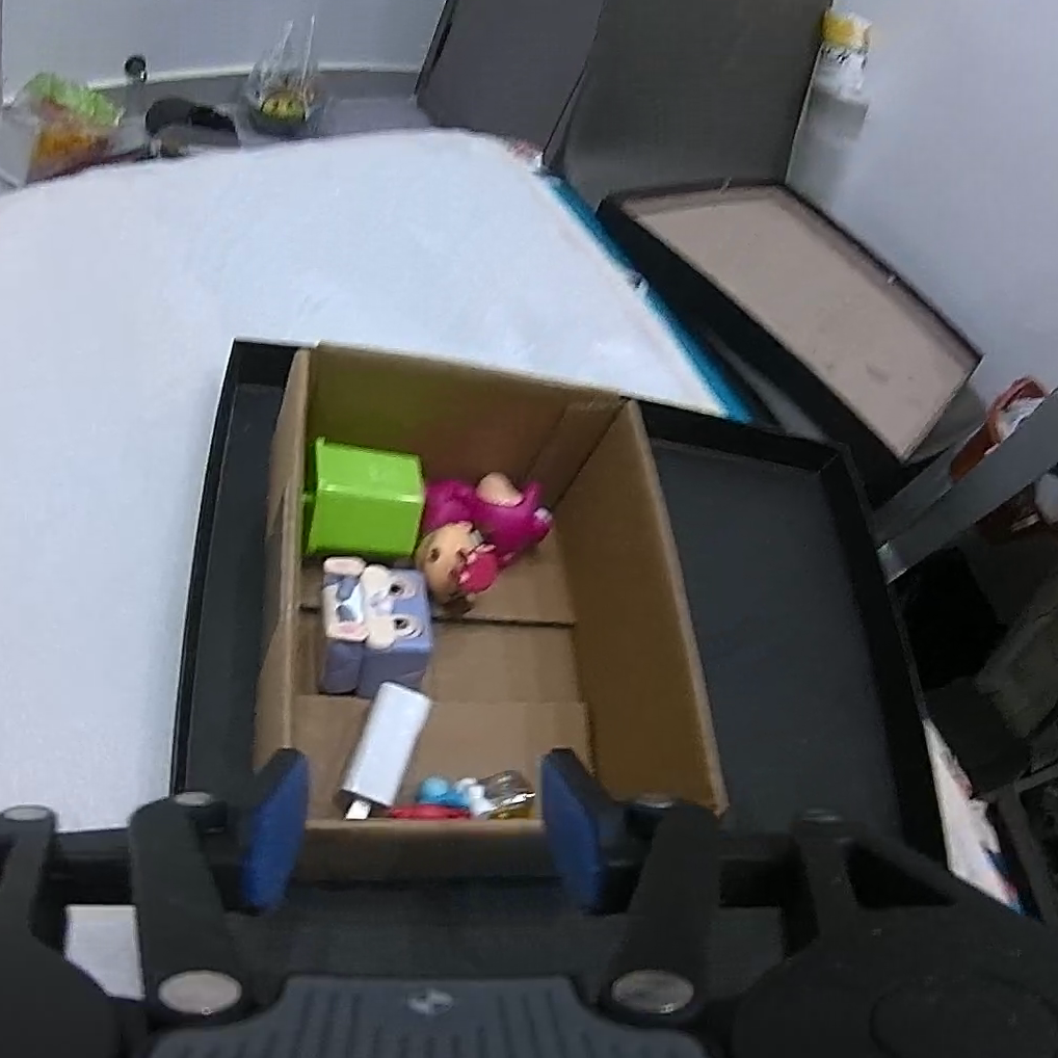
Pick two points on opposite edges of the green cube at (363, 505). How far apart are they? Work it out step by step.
Actual size ≈ 5.0 cm
Edge pixels: (356, 554), (372, 450)
Size in pixels = √((372 − 356)² + (554 − 450)²) = 105 px
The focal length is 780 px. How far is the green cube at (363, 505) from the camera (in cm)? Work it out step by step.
Distance from the camera = focal length × actual size / size in pixels = 780 × 5.0 / 105 = 37.1 cm
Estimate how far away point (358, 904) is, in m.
0.311
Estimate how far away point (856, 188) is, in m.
0.839
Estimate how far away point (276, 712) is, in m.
0.252
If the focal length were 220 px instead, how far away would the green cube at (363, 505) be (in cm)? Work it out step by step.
Distance from the camera = focal length × actual size / size in pixels = 220 × 5.0 / 105 = 10.5 cm
